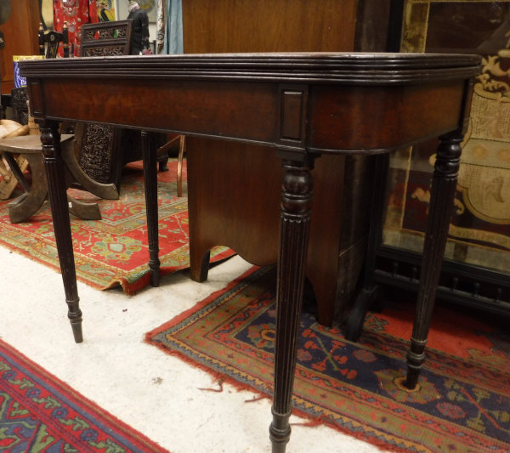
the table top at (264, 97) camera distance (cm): 148.9
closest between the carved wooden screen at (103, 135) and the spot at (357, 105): spot at (357, 105)
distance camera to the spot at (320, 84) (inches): 56.5
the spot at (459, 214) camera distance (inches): 79.0
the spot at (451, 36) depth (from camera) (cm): 190.9
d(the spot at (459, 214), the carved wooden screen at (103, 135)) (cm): 188.8
